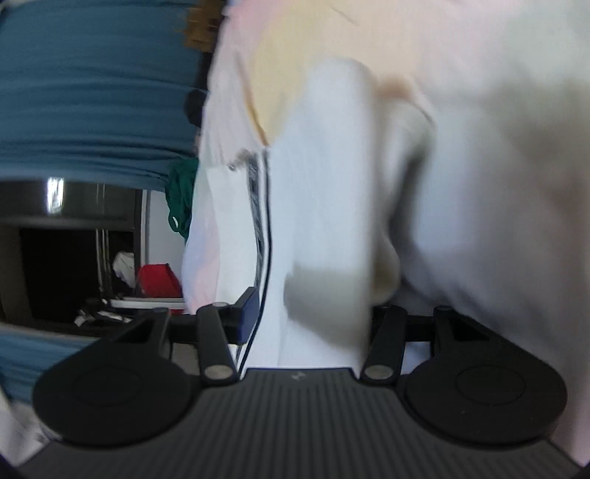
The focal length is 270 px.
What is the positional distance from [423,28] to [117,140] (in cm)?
155.0

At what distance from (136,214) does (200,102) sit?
2.786ft

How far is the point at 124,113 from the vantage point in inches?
45.43

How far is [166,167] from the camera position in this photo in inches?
53.36

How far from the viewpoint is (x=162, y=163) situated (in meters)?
1.34

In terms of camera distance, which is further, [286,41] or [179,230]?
[179,230]

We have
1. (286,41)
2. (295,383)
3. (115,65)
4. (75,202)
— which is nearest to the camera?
(295,383)

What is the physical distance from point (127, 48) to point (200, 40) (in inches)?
18.51

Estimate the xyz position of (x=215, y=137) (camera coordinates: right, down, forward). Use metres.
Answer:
(-0.142, -0.157, 0.418)

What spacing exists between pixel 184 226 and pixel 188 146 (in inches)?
19.04

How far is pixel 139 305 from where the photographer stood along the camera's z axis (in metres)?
1.03

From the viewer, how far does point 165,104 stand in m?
1.25

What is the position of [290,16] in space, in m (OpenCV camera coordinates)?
(-0.012, -0.242, 0.237)

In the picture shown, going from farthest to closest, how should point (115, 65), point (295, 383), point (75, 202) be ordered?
1. point (75, 202)
2. point (115, 65)
3. point (295, 383)

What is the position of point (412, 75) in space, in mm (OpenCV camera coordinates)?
(62, -87, 124)

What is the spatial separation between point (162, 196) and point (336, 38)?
153.6cm

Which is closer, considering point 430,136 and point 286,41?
point 430,136

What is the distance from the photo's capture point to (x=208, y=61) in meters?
1.21

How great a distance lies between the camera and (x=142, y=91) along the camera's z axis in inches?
45.96

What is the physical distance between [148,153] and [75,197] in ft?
2.11

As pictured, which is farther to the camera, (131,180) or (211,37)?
(131,180)

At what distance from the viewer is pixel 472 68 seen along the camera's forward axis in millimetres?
92

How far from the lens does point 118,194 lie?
4.750ft
